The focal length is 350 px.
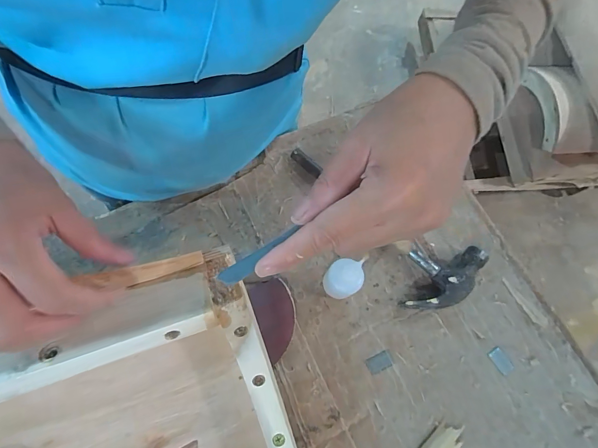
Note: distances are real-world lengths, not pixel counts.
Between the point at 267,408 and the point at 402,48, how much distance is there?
169.5 cm

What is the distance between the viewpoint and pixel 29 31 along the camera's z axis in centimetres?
21.2

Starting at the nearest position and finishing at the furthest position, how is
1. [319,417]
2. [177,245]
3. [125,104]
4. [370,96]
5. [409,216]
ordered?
[409,216]
[125,104]
[319,417]
[177,245]
[370,96]

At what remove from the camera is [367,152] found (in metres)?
0.189

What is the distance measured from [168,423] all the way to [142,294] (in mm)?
138

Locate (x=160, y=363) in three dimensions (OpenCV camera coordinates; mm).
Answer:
(-112, 113, 280)

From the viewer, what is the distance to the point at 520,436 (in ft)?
1.100

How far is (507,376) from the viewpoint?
1.150ft

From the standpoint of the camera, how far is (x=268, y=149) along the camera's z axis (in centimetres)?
41.1

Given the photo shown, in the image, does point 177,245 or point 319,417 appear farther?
point 177,245

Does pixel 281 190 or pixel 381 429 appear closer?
pixel 381 429

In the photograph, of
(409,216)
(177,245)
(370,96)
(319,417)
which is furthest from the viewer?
(370,96)

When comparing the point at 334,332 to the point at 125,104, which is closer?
the point at 125,104

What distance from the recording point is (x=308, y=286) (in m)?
0.366

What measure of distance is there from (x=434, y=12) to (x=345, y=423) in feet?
5.256

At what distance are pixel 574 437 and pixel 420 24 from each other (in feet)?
5.272

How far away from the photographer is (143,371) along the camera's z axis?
279 millimetres

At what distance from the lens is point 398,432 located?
33.1 centimetres

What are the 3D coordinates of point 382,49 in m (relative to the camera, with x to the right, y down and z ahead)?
(0.368, -0.775, 1.551)

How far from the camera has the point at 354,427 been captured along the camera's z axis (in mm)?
330

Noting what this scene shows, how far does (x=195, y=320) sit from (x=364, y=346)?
19.8 cm

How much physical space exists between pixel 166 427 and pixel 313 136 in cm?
33.2

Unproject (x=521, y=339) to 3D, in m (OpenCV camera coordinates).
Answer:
(0.228, 0.118, 0.365)
